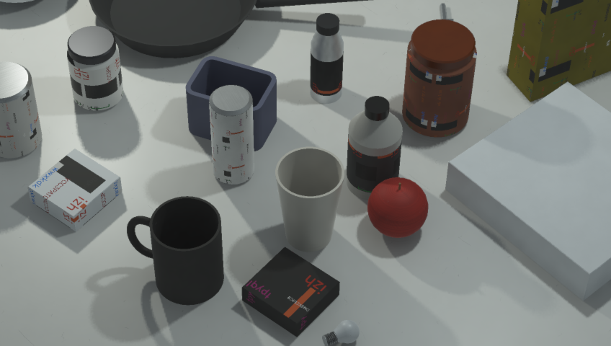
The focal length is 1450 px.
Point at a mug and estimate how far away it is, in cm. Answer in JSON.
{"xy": [186, 266], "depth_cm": 167.1}
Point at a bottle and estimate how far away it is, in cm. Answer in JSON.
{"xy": [326, 60], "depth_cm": 189.2}
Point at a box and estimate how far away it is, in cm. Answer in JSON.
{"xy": [75, 189], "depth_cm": 180.7}
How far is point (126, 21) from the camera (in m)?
2.053
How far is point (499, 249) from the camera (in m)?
1.787
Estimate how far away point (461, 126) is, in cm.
190.9
